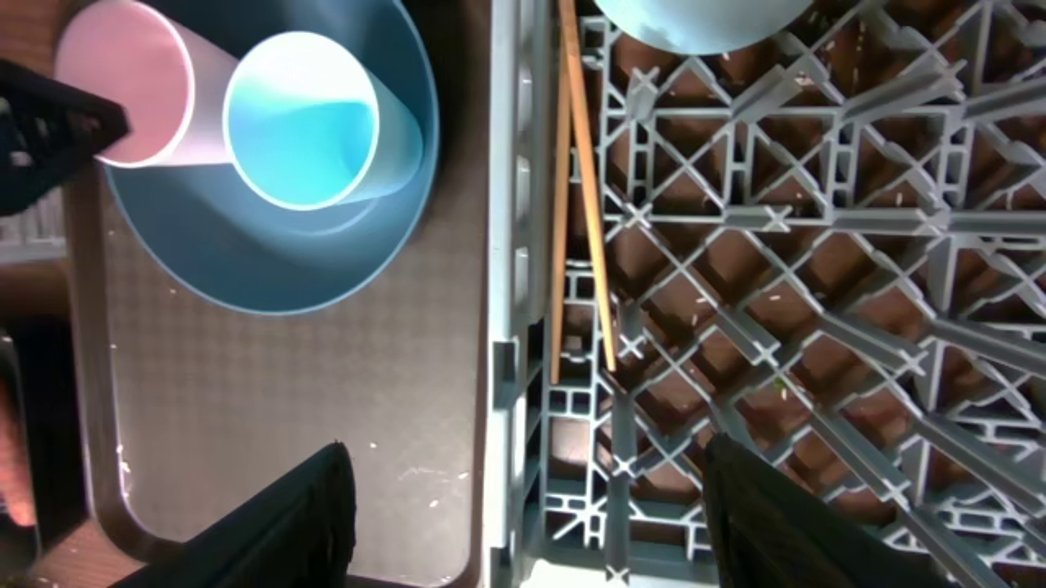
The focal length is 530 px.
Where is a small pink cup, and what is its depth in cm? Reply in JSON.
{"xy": [136, 59], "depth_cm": 25.1}
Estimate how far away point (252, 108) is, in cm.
24.8
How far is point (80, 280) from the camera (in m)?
0.363
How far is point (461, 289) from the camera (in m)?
0.324
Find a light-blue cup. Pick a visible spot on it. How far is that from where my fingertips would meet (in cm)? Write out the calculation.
Where the fingertips would meet: at (517, 486), depth ~ 9.5 cm
Light-blue cup: at (321, 129), depth ~ 29.5 cm
Ahead = object depth - fingertip depth = 29.5 - 9.5 = 20.0 cm
Right of the fingertips ~ -11.0 cm
Down from the fingertips ~ -12.5 cm
Total distance = sqrt(ahead**2 + right**2 + down**2) = sqrt(20.0**2 + (-11.0)**2 + (-12.5)**2) = 26.0 cm
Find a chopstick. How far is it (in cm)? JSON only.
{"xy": [572, 40], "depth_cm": 26.5}
